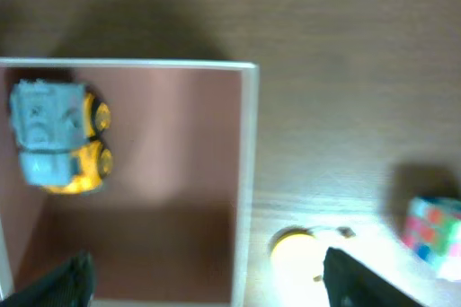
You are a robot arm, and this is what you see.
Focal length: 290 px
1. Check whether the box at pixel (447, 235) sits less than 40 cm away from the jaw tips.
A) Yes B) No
A
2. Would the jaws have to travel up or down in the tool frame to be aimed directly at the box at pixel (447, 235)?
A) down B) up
A
